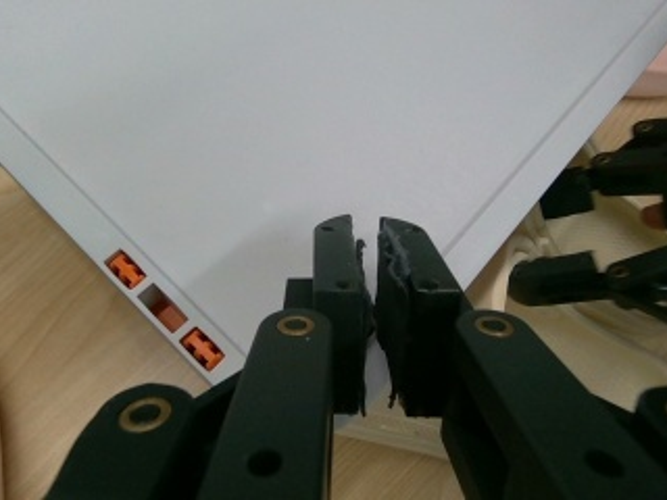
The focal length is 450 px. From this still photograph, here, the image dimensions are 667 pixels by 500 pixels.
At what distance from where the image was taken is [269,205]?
0.118 metres

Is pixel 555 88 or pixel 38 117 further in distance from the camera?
pixel 555 88

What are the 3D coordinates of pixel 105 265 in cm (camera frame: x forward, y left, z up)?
(10.4, 5.3, -0.4)

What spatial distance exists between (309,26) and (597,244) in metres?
0.277

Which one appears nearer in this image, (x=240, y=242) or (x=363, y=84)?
(x=240, y=242)

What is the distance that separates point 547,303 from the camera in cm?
20.1

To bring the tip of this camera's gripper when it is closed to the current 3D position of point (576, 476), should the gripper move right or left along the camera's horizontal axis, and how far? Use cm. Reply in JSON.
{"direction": "right", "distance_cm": 1.8}

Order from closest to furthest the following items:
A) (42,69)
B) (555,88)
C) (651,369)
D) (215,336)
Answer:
(215,336), (42,69), (555,88), (651,369)

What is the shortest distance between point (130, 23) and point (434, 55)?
0.094m

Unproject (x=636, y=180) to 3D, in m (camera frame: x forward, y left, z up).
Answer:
(0.201, -0.133, 0.031)

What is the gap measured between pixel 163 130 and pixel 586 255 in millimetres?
162

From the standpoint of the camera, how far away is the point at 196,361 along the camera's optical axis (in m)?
0.099

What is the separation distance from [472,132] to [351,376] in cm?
8.8

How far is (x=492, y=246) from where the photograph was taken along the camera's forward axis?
12.0 cm

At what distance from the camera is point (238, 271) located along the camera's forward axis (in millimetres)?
110

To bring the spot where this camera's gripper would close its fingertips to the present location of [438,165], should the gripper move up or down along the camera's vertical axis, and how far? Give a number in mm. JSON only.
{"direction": "up", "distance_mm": 31}

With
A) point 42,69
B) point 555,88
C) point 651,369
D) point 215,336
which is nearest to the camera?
point 215,336

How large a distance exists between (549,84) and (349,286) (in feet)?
0.367

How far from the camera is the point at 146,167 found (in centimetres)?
11.7

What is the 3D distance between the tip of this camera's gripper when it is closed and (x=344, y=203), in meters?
0.022

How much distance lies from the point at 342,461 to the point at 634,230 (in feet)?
0.856

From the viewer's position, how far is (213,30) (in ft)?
0.448

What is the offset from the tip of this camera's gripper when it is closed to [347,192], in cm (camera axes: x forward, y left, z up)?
(0.9, 0.3, 2.3)

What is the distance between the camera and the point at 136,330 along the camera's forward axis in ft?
0.874

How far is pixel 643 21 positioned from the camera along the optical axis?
16.3 cm

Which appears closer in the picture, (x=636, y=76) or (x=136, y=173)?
(x=136, y=173)

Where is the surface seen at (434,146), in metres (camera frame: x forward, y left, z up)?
(0.131, -0.029, 0.030)
